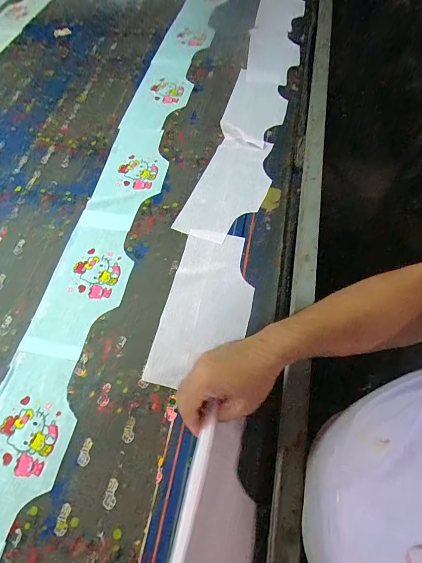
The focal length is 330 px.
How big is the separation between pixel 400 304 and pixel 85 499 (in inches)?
18.23

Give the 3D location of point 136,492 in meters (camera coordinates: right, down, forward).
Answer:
(-0.096, 0.271, 0.427)

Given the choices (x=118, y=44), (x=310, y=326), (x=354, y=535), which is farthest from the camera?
(x=118, y=44)

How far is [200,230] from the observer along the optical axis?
2.024 feet

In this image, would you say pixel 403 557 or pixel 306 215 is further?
pixel 306 215

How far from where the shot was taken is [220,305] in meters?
0.546

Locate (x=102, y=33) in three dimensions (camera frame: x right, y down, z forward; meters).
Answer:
(-0.309, -0.707, 0.950)

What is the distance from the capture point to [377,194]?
1.085 meters

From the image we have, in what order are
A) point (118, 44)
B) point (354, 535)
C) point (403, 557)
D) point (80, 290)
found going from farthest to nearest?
point (118, 44) > point (80, 290) > point (354, 535) > point (403, 557)

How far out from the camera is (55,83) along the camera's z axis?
863 mm

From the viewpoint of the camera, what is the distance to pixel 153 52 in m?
0.884

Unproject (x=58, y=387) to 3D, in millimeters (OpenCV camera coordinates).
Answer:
(-226, 158, 495)

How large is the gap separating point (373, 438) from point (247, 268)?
12.42 inches

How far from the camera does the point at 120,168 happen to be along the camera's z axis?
2.306 ft

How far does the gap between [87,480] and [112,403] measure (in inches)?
3.85

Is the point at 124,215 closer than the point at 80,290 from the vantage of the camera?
No

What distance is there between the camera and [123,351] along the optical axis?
1.696ft

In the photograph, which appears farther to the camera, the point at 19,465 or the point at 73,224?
the point at 73,224

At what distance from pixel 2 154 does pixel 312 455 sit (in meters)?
0.848

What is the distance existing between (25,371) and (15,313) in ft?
0.355

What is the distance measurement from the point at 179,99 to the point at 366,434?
78.0 cm

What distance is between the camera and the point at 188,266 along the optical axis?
0.583m

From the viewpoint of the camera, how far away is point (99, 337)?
531mm
